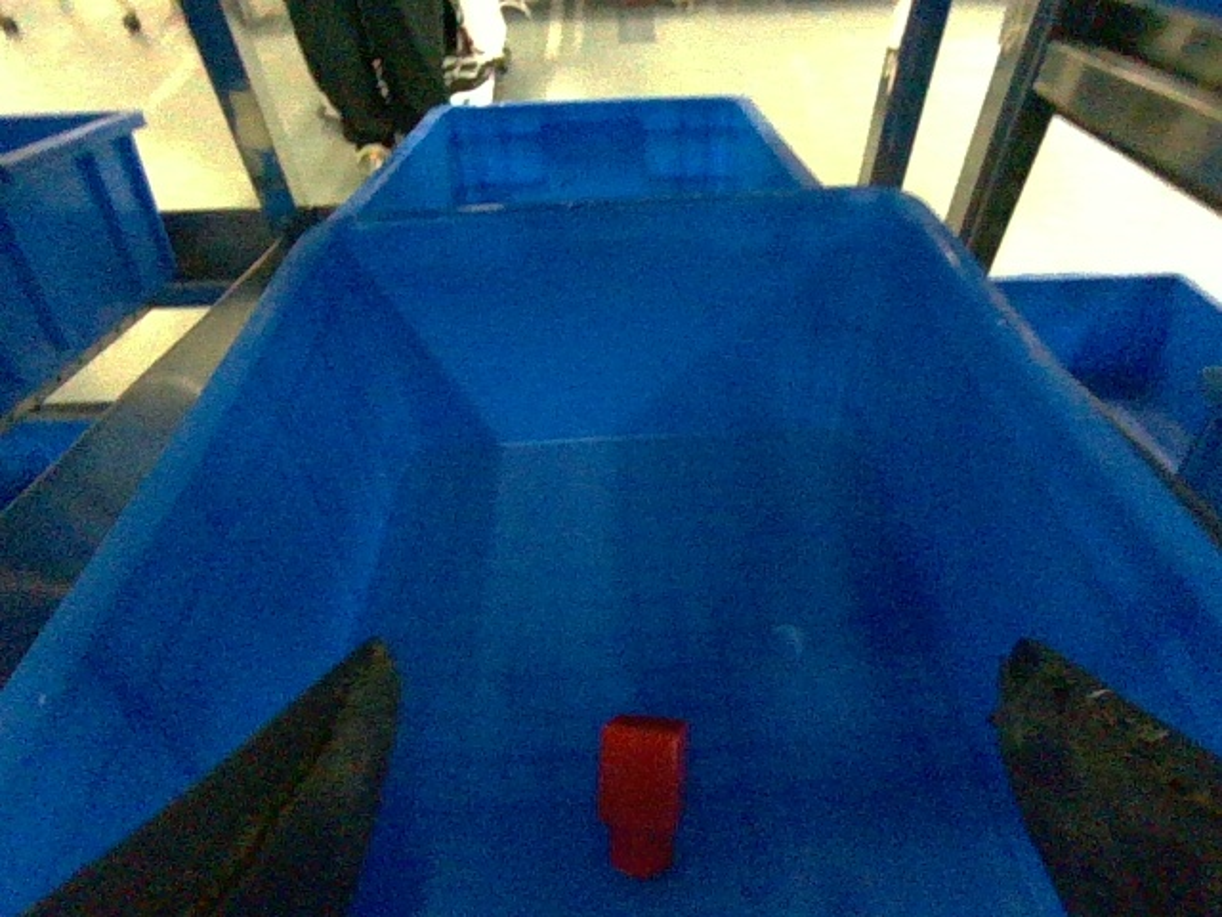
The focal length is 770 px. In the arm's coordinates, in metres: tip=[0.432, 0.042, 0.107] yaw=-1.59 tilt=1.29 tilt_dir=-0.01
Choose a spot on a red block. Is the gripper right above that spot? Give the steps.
Red block: at (644, 791)
Spot straight below the gripper: below the picture
Offset right in the picture ≈ -0.008 m
Offset up in the picture ≈ 0.058 m
Picture right, in the arm's axes = (cos(yaw), sin(yaw)) = (cos(-1.59), sin(-1.59)) = (-0.019, -1.000)
Picture up, in the arm's axes = (-sin(yaw), cos(yaw)) = (1.000, -0.019)
Move = offset right × picture right + offset up × picture up = -0.008 × (-0.019, -1.000) + 0.058 × (1.000, -0.019) = (0.058, 0.007) m
Goal = tip + move = (0.432, 0.042) + (0.058, 0.007) = (0.490, 0.049) m
Length of the move = √(0.058² + 0.007²) = 0.058 m
Lined up (within 0.02 m)? 0.058 ≥ 0.02, so no
